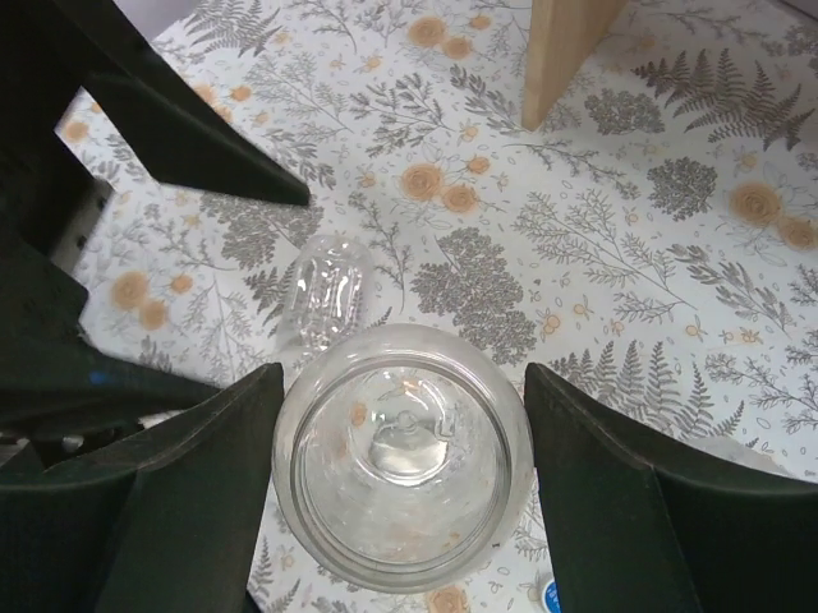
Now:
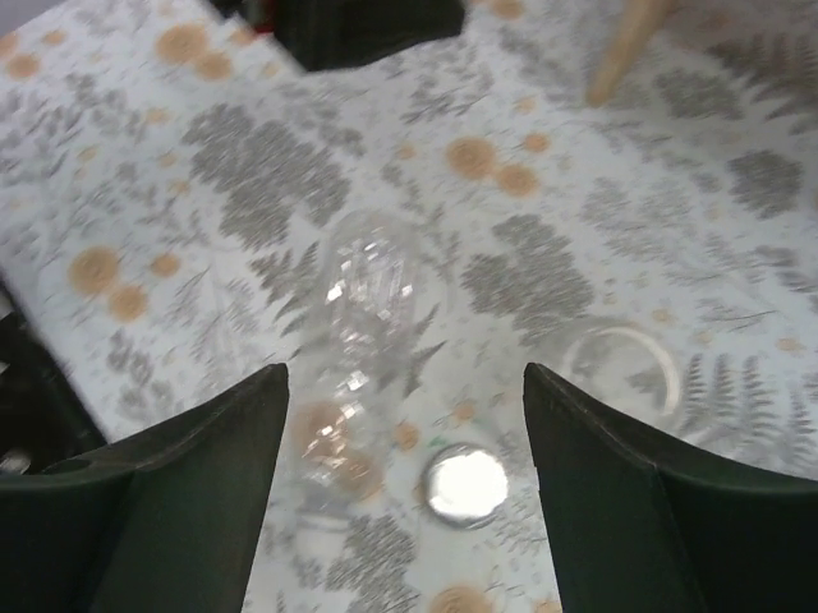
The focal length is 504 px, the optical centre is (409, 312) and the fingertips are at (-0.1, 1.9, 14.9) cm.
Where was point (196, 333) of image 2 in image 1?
[203, 337]
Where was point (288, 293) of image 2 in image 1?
[274, 301]
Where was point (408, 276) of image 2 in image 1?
[365, 285]
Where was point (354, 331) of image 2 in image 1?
[322, 331]
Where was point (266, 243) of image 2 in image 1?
[257, 262]
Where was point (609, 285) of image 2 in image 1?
[536, 285]
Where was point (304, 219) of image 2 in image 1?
[287, 241]
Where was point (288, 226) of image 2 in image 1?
[274, 248]
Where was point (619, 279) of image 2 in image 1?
[545, 279]
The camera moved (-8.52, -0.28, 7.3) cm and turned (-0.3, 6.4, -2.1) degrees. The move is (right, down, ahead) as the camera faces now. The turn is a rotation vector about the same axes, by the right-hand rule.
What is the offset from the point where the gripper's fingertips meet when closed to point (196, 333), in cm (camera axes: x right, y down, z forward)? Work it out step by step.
Same point in image 1: (203, 337)
Lens distortion: small
Corrected for the turn = (203, 337) rotated by (0.3, -6.4, 2.1) degrees = (133, 327)
Parallax in x = 133 - 196 = -63 px
Pixels from centre = 133 - 409 = -276 px
Depth = (focal length · move right - pixels from centre · move ahead) / parallax = (504 · (-8.52) - (-276) · 7.3) / (-63) = (-4294.08 - (-2014.8)) / (-63) = -2279.28 / (-63) = 36.2 cm
Right of the camera = (x - centre x) · depth / focal length = (196 - 409) · 36.2 / 504 = -15.3 cm
Down from the camera = (y - centre y) · depth / focal length = (333 - 312) · 36.2 / 504 = 1.5 cm
From the fingertips = (right, down, depth) - fingertips = (-15.3, 1.5, 36.2) - (-0.1, 1.9, 14.9) = (-15.2, -0.4, 21.3) cm
Between the fingers? no
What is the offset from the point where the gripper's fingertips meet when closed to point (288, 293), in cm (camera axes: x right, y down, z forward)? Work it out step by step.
Same point in image 1: (274, 301)
Lens distortion: small
Corrected for the turn = (274, 301) rotated by (0.3, -6.4, 2.1) degrees = (212, 292)
Parallax in x = 212 - 288 = -76 px
Pixels from centre = 212 - 409 = -197 px
Depth = (focal length · move right - pixels from centre · move ahead) / parallax = (504 · (-8.52) - (-197) · 7.3) / (-76) = (-4294.08 - (-1438.1)) / (-76) = -2855.98 / (-76) = 37.6 cm
Right of the camera = (x - centre x) · depth / focal length = (288 - 409) · 37.6 / 504 = -9.0 cm
Down from the camera = (y - centre y) · depth / focal length = (293 - 312) · 37.6 / 504 = -1.4 cm
From the fingertips = (right, down, depth) - fingertips = (-9.0, -1.4, 37.6) - (-0.1, 1.9, 14.9) = (-8.9, -3.3, 22.7) cm
Between the fingers? no
